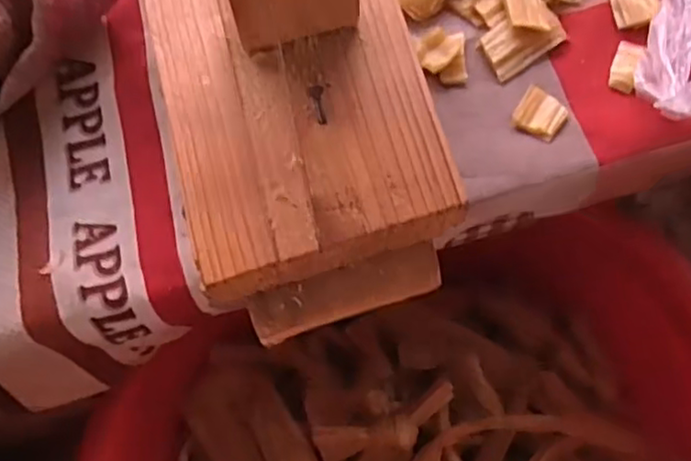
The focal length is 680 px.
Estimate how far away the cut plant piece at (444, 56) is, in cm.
28.4
